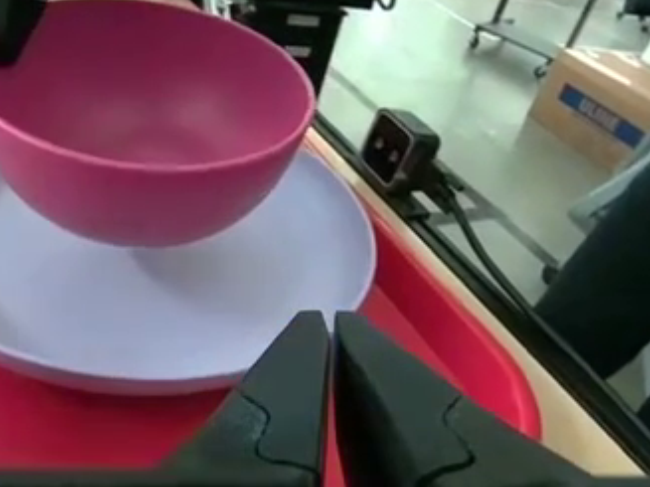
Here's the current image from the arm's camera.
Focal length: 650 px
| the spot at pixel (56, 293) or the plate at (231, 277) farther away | The plate at (231, 277) |
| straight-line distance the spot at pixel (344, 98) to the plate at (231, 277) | 2539 millimeters |
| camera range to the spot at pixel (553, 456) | 63 millimeters |
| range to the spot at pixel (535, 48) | 3760 millimeters |
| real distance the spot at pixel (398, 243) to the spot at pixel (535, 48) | 3733 millimeters |
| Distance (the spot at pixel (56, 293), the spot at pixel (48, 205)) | 67 millimeters |
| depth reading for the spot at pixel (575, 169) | 2812 millimeters |
